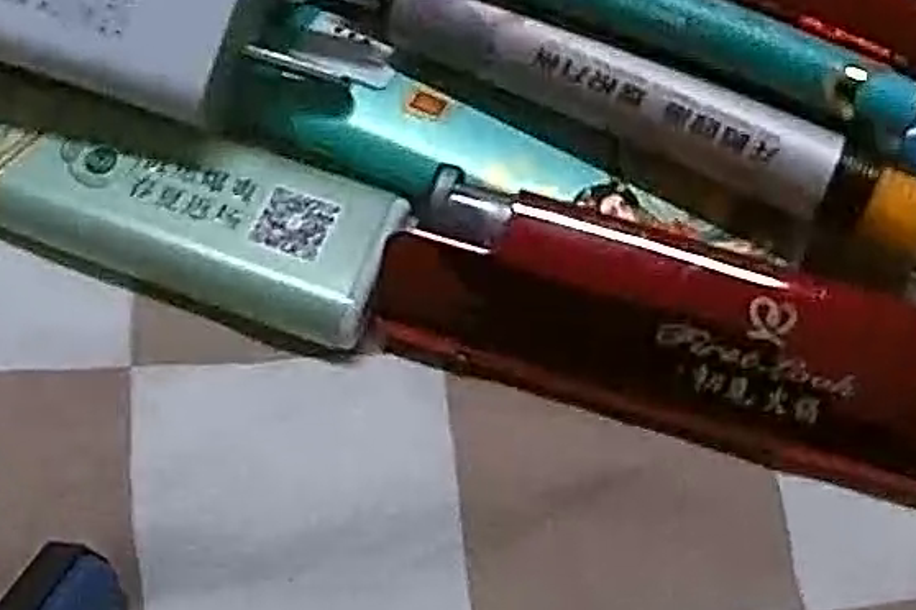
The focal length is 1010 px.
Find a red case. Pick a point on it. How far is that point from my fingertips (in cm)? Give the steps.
Where the fingertips would meet: at (531, 527), depth ≈ 13.1 cm
Red case: at (693, 364), depth ≈ 11.6 cm
Ahead = object depth − fingertip depth = 11.6 − 13.1 = -1.5 cm
Right of the fingertips ≈ 1.9 cm
Down from the fingertips ≈ -2.3 cm
Straight-line distance = √(ahead² + right² + down²) = √((-1.5)² + 1.9² + (-2.3)²) = 3.3 cm
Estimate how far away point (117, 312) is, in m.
0.120
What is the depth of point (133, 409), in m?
0.115
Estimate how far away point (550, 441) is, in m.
0.119
